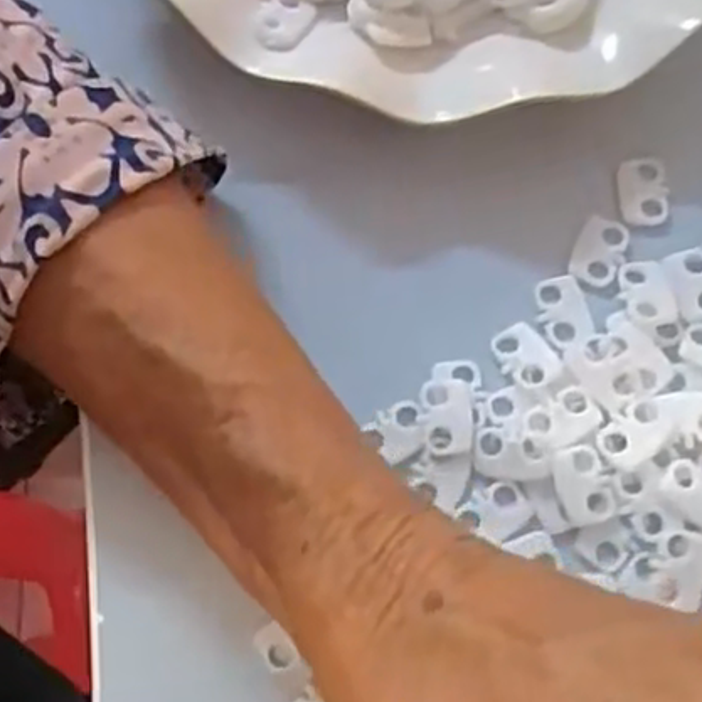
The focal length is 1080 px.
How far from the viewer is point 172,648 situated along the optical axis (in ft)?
0.810

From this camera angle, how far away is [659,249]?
0.276 m

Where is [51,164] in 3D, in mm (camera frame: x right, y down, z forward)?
(-63, -40, 226)

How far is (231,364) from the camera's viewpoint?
8.31 inches

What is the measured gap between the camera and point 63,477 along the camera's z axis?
100.2 centimetres

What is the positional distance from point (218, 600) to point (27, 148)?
109 millimetres

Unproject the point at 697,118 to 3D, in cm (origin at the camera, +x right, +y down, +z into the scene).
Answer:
(8.9, -6.0, 28.2)

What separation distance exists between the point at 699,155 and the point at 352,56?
0.093 meters

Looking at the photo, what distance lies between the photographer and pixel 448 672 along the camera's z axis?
0.178m

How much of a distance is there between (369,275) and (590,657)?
12.7 centimetres

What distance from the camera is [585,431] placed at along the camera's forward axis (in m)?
0.258

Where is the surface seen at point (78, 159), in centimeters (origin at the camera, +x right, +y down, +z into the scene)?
(-5.8, -4.1, 22.8)

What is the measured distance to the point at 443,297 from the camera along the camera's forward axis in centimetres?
27.2

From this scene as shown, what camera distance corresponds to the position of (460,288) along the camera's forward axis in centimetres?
27.2

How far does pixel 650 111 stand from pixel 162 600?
0.564 ft

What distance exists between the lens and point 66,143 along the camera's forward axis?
8.99 inches
